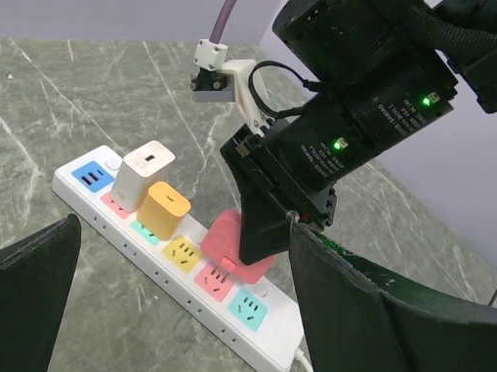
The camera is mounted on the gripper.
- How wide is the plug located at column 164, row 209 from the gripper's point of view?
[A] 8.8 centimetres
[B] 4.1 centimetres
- B
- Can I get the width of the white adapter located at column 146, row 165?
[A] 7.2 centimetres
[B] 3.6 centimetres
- B
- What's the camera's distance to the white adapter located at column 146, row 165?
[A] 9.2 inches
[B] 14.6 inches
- B
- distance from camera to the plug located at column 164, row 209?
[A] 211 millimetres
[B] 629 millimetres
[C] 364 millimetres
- C
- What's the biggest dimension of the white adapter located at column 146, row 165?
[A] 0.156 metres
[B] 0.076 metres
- B
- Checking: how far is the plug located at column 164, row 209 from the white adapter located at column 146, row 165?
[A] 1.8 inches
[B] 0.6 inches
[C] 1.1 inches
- A
